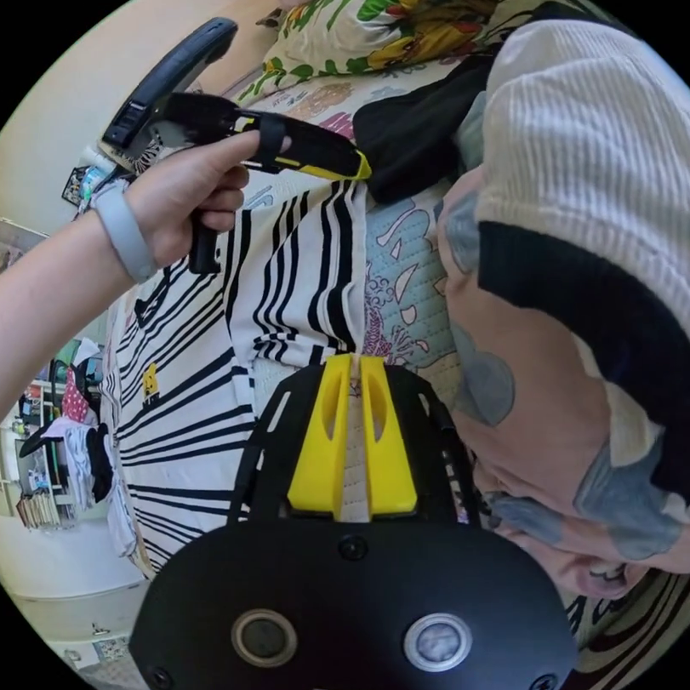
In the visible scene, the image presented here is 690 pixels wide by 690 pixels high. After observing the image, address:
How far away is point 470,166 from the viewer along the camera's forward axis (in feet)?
0.428

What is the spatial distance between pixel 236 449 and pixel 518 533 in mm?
226

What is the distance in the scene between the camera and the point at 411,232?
0.169 m

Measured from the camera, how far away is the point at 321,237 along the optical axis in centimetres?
19.5

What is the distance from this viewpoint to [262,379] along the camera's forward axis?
196 millimetres

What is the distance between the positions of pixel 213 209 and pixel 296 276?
0.284ft

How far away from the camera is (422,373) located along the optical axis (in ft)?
0.479

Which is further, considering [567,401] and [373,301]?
[373,301]

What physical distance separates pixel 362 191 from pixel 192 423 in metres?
0.294

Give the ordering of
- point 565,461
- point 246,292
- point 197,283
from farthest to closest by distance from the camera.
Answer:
point 197,283
point 246,292
point 565,461

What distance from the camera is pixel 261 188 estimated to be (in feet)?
0.887

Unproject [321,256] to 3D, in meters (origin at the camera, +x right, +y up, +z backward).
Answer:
(-0.020, 0.073, -0.191)

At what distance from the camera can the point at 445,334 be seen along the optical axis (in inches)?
5.69

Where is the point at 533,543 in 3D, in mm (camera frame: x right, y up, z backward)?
(96, -100, -71)

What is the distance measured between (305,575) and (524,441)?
97 mm

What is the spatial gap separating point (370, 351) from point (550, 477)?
0.417ft

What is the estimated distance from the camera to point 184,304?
288mm

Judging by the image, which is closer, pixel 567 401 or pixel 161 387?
pixel 567 401

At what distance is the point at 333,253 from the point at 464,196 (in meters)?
0.107

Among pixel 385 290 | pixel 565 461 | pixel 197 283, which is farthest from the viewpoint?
pixel 197 283

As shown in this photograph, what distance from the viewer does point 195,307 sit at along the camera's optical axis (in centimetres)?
27.1

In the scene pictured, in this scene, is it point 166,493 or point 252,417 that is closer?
point 252,417

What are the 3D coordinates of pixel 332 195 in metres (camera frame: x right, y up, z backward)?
(-0.013, 0.138, -0.200)
